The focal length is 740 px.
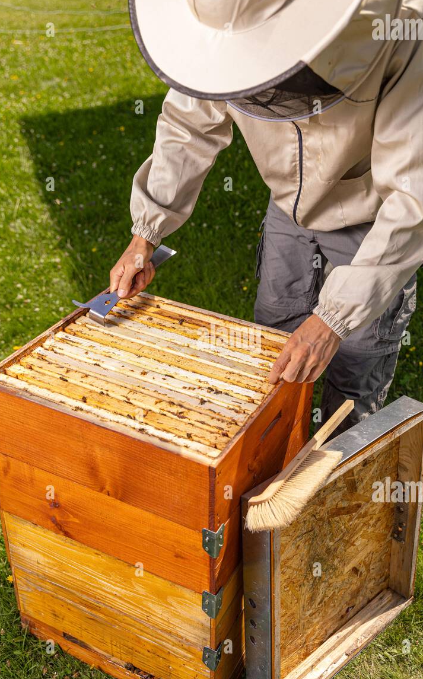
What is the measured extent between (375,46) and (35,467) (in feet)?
5.12

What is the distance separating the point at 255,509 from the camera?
202 cm

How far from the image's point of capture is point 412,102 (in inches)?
81.8

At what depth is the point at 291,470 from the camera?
2.15 m

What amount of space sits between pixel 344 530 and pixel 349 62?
152 cm

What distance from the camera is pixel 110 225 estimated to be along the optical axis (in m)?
5.39

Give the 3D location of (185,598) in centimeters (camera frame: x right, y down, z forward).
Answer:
(-8, 79, 222)

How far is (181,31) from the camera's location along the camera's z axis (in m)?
1.83

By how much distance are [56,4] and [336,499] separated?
35.4 feet

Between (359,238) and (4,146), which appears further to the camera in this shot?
(4,146)

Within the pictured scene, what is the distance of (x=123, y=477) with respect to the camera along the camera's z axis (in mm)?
2105

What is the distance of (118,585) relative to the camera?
2359 millimetres

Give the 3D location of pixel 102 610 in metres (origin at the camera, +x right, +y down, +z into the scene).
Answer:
(-0.37, 0.92, 2.47)

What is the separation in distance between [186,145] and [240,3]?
3.29 feet

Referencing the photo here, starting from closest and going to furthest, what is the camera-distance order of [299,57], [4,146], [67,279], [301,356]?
[299,57], [301,356], [67,279], [4,146]

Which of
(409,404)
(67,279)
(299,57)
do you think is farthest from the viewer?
(67,279)

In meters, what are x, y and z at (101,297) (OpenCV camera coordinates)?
(-0.39, -0.15, 2.64)

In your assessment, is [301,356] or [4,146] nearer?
[301,356]

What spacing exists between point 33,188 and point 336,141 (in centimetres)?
408

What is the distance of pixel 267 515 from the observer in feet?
6.49

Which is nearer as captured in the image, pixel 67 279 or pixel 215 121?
pixel 215 121

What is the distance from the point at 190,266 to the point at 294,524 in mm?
2845

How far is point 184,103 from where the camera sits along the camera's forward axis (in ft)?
8.63
